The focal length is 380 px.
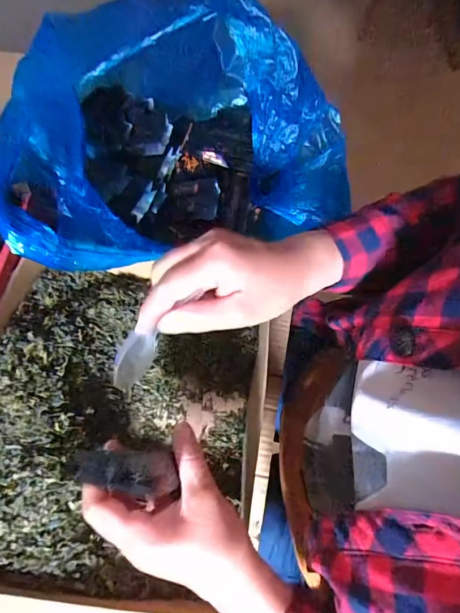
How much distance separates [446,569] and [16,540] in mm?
323

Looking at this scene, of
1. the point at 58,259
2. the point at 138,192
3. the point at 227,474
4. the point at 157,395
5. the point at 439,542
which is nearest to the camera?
the point at 439,542

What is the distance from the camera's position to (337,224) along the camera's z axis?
0.319 m

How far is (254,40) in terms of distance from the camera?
380 millimetres

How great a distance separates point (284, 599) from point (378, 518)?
0.101 m

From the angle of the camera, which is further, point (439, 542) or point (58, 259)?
point (58, 259)

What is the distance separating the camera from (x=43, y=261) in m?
0.352

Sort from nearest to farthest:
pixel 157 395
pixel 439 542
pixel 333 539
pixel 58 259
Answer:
pixel 439 542
pixel 333 539
pixel 58 259
pixel 157 395

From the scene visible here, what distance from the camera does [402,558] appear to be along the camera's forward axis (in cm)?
19.6

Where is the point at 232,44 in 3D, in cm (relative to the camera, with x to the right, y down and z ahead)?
(0.3, -25.9, 38.4)

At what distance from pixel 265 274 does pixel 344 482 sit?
0.597 feet

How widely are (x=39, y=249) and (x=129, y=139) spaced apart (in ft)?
0.793

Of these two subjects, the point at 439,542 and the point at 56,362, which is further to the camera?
the point at 56,362

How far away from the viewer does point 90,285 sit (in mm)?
456

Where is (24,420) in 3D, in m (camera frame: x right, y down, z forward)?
(-0.186, 0.104, 0.350)

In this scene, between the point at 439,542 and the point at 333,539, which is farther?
the point at 333,539

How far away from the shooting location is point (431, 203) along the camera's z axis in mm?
325

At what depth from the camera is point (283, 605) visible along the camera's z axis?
0.255 metres

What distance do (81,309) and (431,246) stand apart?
35.4 cm

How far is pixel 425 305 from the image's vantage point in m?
0.241

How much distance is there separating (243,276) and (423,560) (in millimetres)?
193

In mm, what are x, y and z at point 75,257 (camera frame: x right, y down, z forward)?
(-146, -47, 368)

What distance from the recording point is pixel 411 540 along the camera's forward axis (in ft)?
0.645
